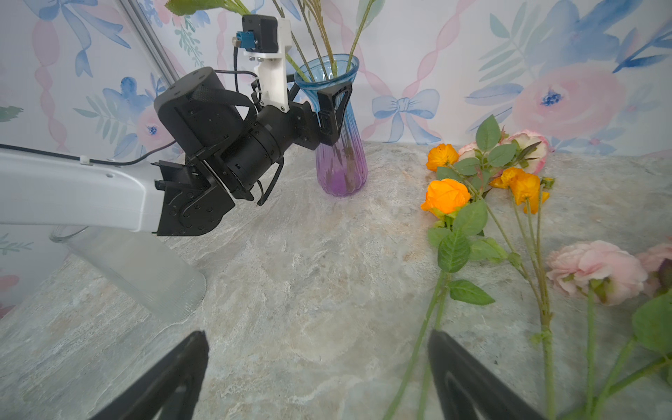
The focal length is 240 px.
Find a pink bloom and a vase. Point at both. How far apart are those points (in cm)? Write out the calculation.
Pink bloom: at (570, 102), depth ≈ 41.4 cm
Vase: at (339, 159), depth ≈ 43.9 cm
Offset across the image ≈ 41.5 cm
Depth offset = 43.9 − 41.4 = 2.5 cm
Distance = √(offset across the image² + depth offset²) = √(41.5² + 2.5²) = 41.6 cm
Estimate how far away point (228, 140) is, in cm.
25.2
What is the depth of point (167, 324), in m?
0.39
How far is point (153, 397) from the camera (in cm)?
7.0
